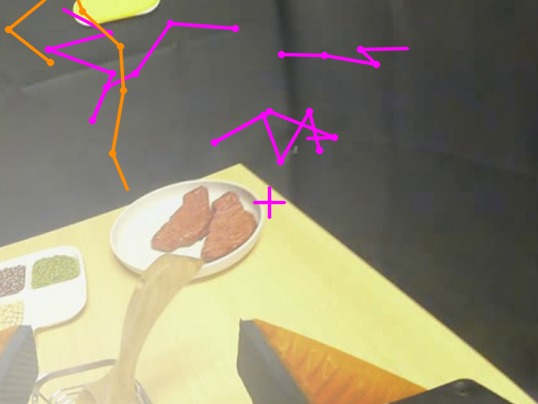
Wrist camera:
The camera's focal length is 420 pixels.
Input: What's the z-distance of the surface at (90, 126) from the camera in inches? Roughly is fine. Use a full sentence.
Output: The surface at (90, 126) has a depth from the camera of 27 inches.
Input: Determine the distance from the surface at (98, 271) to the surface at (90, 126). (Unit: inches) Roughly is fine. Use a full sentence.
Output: The straight-line distance between the surface at (98, 271) and the surface at (90, 126) is 14 inches.
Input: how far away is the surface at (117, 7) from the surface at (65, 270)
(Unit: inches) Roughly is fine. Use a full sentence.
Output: distance from the surface at (65, 270) to the surface at (117, 7) is roughly 21 inches
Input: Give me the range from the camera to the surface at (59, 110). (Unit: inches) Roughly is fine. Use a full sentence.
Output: The image puts the surface at (59, 110) at a depth of 25 inches.
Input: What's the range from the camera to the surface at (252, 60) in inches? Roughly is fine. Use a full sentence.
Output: From where the picture was taken, the surface at (252, 60) is about 34 inches away.
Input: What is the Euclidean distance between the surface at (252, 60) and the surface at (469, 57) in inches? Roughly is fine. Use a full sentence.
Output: A straight line from the surface at (252, 60) to the surface at (469, 57) would be 19 inches long.
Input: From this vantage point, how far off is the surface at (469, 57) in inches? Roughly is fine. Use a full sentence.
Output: The distance between the camera and the surface at (469, 57) comes out to 24 inches.
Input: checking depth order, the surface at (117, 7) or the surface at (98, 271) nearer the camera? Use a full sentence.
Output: Weighing the surface at (117, 7) against the surface at (98, 271) for camera distance, the nearer is the surface at (98, 271).
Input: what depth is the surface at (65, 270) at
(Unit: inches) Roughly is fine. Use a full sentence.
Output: Looking through the camera, the surface at (65, 270) is about 19 inches away.
